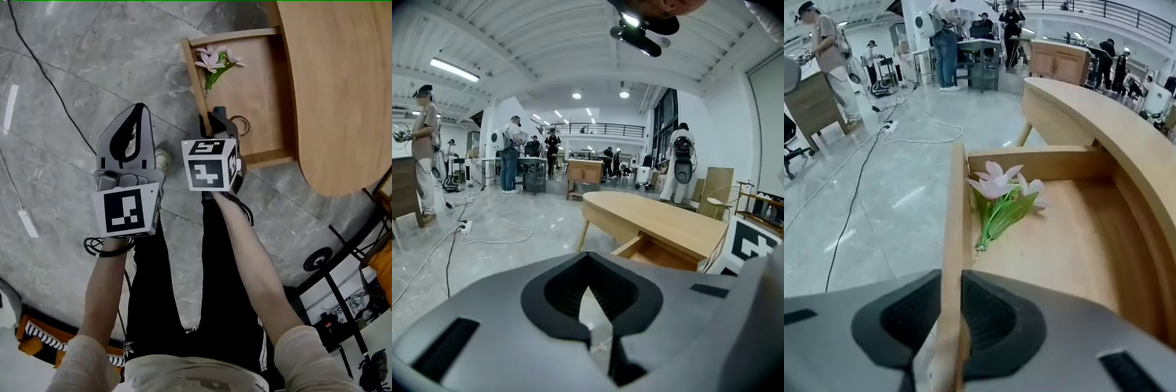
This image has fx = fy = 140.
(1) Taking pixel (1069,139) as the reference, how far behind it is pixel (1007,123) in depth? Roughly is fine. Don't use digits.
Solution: Ninety-three centimetres
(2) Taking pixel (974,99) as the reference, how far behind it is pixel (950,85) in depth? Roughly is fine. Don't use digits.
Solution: Thirty-four centimetres
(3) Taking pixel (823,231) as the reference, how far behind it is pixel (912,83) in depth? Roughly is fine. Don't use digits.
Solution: Two hundred twenty centimetres
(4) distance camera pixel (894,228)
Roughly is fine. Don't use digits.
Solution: Fifty-three centimetres
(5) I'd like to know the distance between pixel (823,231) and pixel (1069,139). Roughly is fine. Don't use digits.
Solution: One hundred centimetres
